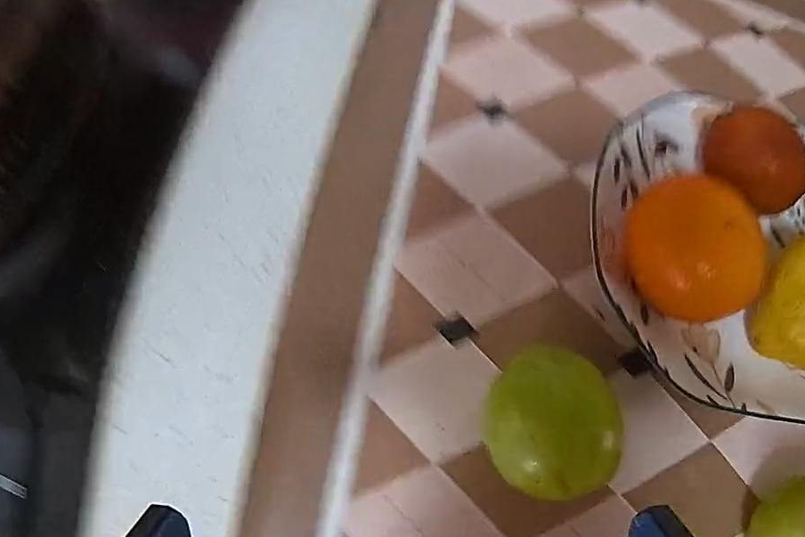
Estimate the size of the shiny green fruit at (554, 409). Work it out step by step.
Physical size ≈ 5.7 cm
Edge pixels: (547, 499), (559, 347)
Apparent size = √((559 - 547)² + (499 - 347)²) = 152 px
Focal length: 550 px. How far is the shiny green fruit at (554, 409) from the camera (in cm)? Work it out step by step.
Depth = focal length · physical size / apparent size = 550 · 5.7 / 152 = 20.6 cm
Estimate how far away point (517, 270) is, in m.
0.249
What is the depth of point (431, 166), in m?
0.264
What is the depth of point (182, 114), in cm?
28.7
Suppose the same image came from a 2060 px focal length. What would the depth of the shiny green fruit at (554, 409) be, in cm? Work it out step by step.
Depth = focal length · physical size / apparent size = 2060 · 5.7 / 152 = 77.2 cm
